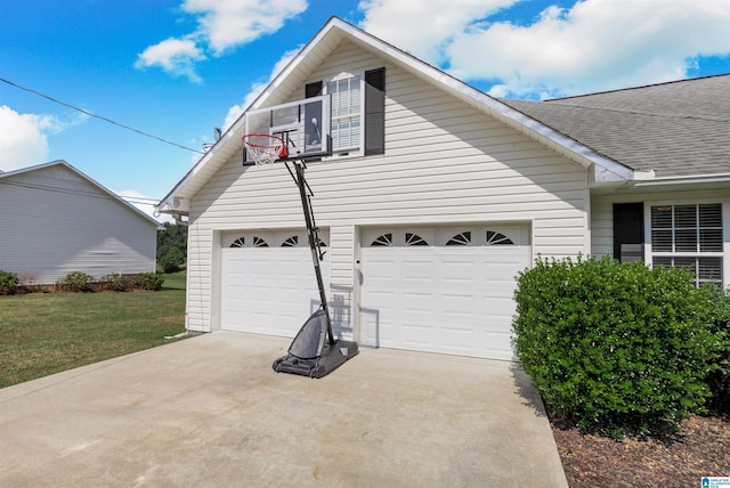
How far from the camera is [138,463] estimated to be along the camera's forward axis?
9.44 feet

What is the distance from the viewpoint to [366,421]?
143 inches

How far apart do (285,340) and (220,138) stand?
4304 millimetres

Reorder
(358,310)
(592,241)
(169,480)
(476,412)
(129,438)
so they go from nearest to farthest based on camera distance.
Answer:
(169,480) → (129,438) → (476,412) → (592,241) → (358,310)

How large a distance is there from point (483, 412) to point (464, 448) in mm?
848

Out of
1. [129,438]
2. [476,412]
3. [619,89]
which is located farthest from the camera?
[619,89]

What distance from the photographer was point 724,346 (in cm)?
360

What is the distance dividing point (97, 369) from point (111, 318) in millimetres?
5694

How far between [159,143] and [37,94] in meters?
5.20

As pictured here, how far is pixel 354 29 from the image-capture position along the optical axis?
6227 millimetres

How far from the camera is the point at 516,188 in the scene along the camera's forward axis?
18.2ft

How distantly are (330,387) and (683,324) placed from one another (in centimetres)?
382

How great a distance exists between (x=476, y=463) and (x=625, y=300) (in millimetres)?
2067

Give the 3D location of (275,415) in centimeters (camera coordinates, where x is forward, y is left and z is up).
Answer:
(376, 97, -186)

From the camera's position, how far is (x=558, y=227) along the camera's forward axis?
17.4ft

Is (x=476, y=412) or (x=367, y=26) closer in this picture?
(x=476, y=412)

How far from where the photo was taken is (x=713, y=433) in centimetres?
353

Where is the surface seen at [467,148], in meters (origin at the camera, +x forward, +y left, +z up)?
(5.87, -1.73, 1.61)

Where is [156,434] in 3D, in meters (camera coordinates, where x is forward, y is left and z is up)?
(3.34, 2.00, -1.84)

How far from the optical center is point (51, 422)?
3582 mm

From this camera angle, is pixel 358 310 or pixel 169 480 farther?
pixel 358 310

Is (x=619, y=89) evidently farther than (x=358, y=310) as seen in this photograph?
Yes

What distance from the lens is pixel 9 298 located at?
566 inches
